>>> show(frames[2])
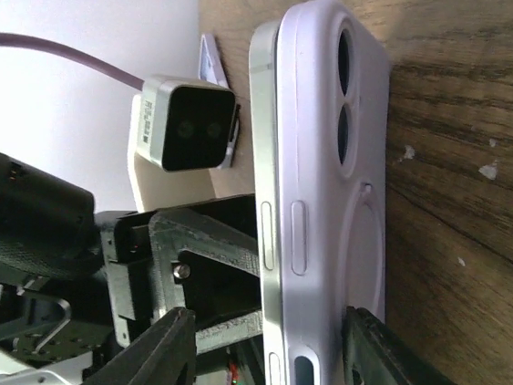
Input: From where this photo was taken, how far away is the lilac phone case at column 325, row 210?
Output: Its depth is about 0.082m.
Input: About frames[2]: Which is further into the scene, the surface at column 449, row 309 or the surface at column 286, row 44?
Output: Probably the surface at column 449, row 309.
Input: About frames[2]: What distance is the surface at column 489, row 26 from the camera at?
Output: Roughly 0.098m.
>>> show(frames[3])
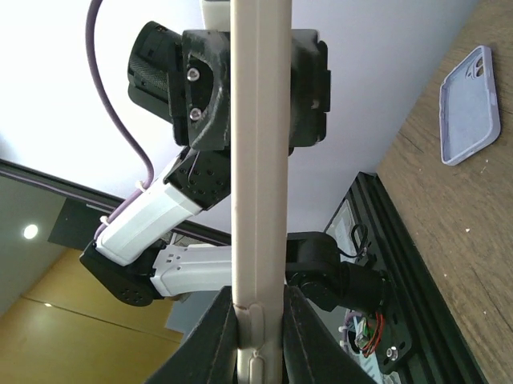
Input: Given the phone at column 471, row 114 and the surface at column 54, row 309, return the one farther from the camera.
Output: The surface at column 54, row 309 is more distant.
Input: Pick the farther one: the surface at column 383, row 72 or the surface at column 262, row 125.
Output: The surface at column 383, row 72 is farther.
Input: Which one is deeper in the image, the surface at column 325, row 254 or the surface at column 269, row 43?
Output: The surface at column 325, row 254 is further away.
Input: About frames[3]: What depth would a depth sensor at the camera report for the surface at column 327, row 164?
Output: Around 0.692m.
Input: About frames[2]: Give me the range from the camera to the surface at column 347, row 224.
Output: Maybe 0.093m.
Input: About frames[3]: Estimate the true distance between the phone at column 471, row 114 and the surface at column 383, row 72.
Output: About 0.238m.
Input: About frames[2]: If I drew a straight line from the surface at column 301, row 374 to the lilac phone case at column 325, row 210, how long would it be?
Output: Just about 0.043m.
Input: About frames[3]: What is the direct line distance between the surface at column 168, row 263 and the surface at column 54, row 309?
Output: About 4.052m.
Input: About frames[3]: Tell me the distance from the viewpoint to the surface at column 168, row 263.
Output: Estimated at 0.448m.
